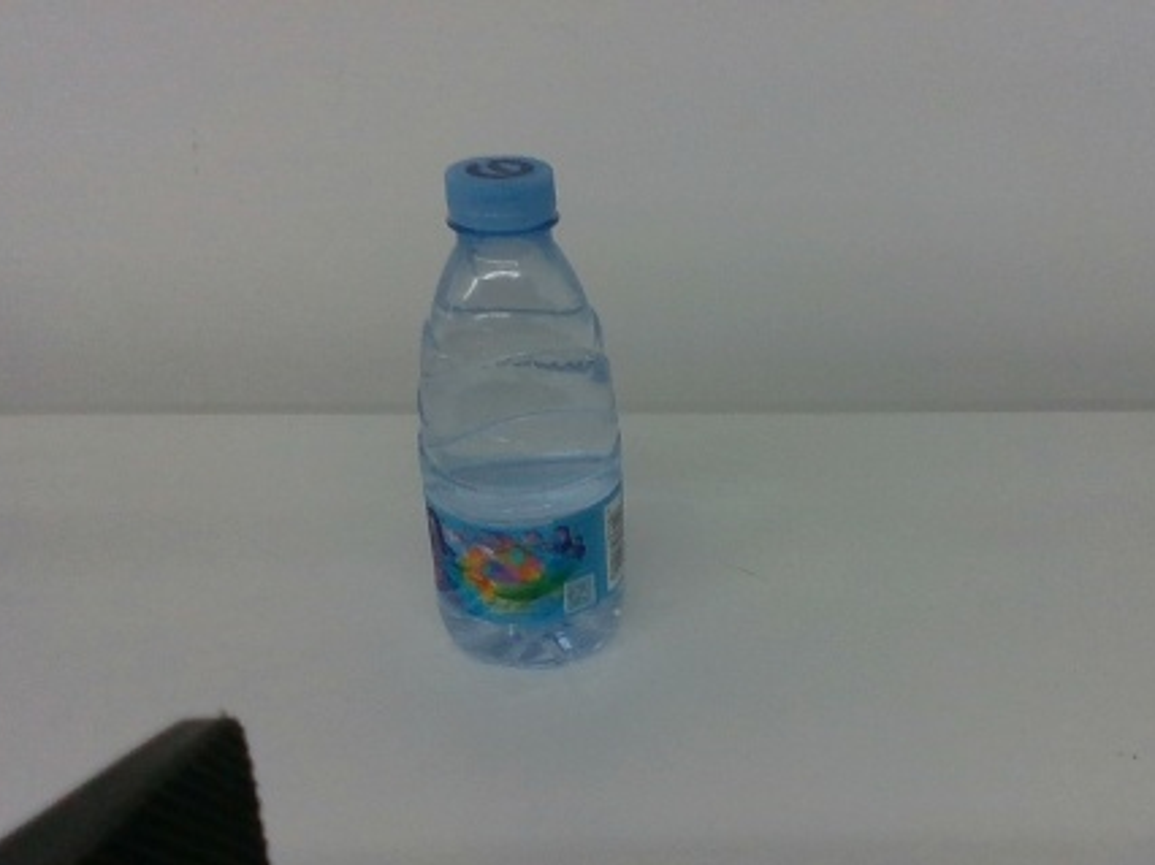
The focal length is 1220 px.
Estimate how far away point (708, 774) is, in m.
0.383
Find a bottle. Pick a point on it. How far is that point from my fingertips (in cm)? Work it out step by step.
Where the fingertips would meet: at (750, 824), depth ≈ 11.9 cm
Bottle: at (516, 397), depth ≈ 36.3 cm
Ahead = object depth − fingertip depth = 36.3 − 11.9 = 24.4 cm
Right of the fingertips ≈ -5.4 cm
Down from the fingertips ≈ -6.1 cm
Distance = √(ahead² + right² + down²) = √(24.4² + (-5.4)² + (-6.1)²) = 25.7 cm
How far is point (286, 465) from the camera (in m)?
0.557
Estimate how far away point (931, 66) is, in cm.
56.5
